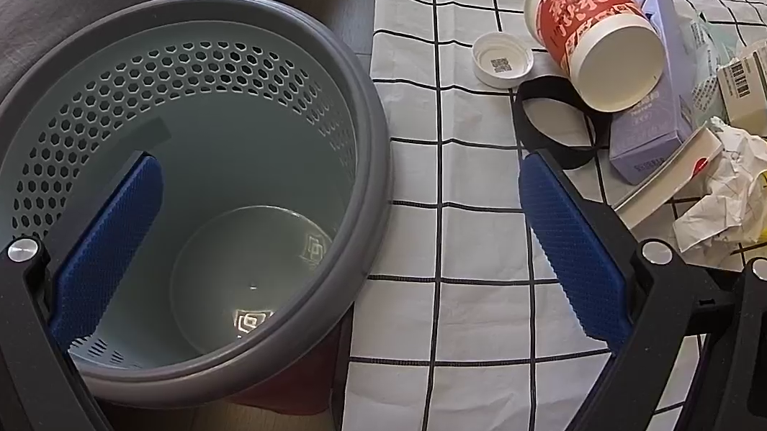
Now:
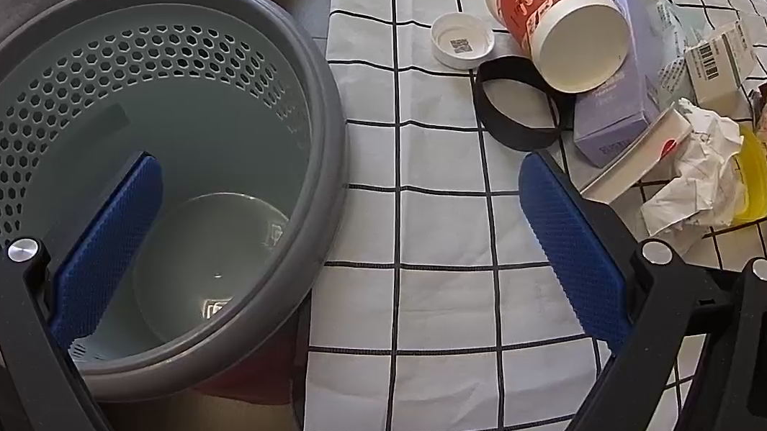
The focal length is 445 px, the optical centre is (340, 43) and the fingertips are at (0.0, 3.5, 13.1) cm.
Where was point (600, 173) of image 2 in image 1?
[634, 190]
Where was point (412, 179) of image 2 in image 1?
[453, 196]
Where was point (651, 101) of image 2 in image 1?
[684, 120]
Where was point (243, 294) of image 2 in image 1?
[288, 307]
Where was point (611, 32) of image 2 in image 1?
[647, 53]
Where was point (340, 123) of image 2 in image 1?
[385, 140]
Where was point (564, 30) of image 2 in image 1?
[602, 51]
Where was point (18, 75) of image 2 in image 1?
[61, 87]
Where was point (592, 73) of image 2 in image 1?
[628, 92]
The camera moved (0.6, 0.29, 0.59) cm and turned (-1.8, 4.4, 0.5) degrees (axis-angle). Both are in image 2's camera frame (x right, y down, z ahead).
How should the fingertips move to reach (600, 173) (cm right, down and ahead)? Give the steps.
Same point in image 1: (634, 190)
Lens distortion: too large to triangulate
Depth by eye ≈ 20.2 cm
Right of the camera ≈ 13.9 cm
Down from the camera ≈ 7.0 cm
Offset = (right, down, depth) - fingertips = (13.9, 7.0, 20.2) - (0.0, 3.5, 13.1) = (13.9, 3.5, 7.1) cm
Between the fingers? no
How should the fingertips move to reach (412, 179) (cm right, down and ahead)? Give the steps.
Same point in image 1: (453, 196)
Lens distortion: small
With the camera's turn undone = (453, 196) rotated by (1.8, -4.4, -0.5) degrees = (418, 177)
Parallax in x = 418 - 412 = 6 px, too small to triangulate
Depth by eye ≈ 20.4 cm
Right of the camera ≈ 3.4 cm
Down from the camera ≈ 6.5 cm
Offset = (right, down, depth) - fingertips = (3.4, 6.5, 20.4) - (0.0, 3.5, 13.1) = (3.4, 3.0, 7.3) cm
Between the fingers? no
